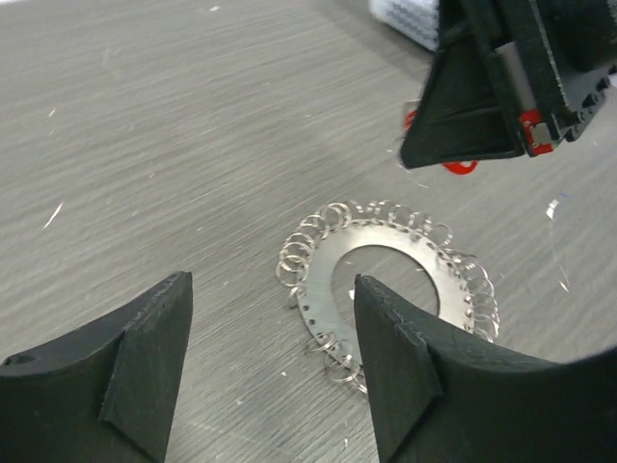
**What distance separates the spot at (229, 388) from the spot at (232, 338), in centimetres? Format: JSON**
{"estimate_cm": 3}

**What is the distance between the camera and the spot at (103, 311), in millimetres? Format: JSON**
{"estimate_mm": 274}

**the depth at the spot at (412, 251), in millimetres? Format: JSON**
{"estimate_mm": 353}

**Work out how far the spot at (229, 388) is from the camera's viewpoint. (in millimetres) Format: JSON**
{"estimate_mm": 262}

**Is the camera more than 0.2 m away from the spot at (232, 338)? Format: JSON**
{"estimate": true}

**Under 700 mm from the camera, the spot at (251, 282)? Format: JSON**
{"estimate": true}

